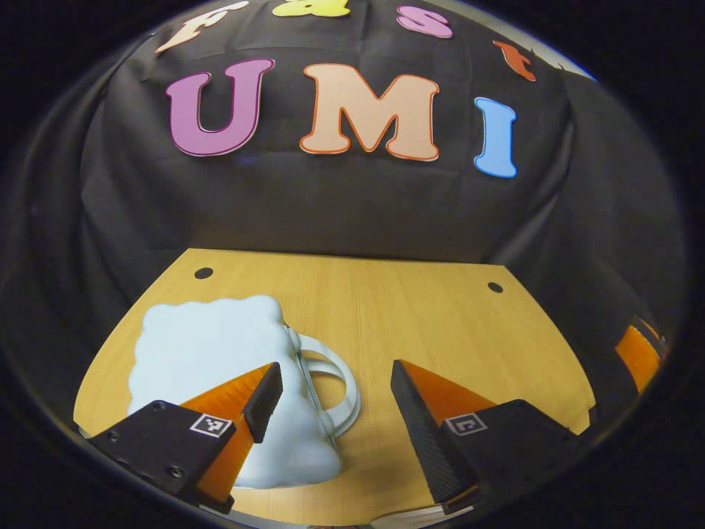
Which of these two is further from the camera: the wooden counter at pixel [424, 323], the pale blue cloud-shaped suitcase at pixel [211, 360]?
The wooden counter is the more distant one.

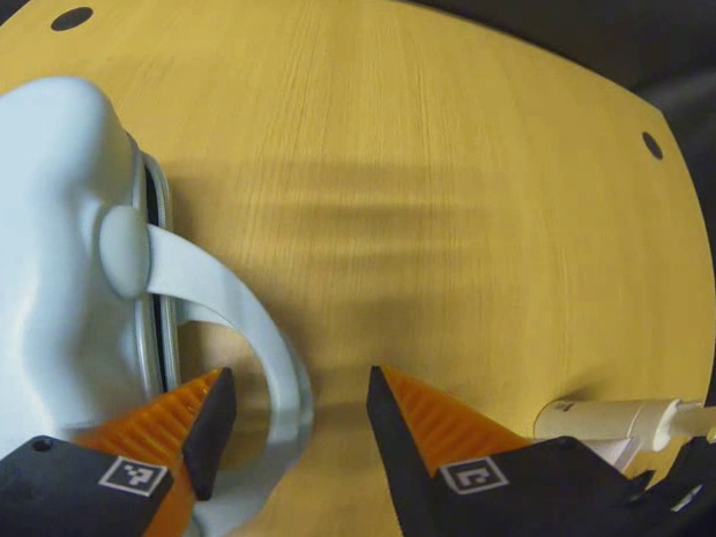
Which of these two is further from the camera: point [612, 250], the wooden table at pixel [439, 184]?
Point [612, 250] is the more distant one.

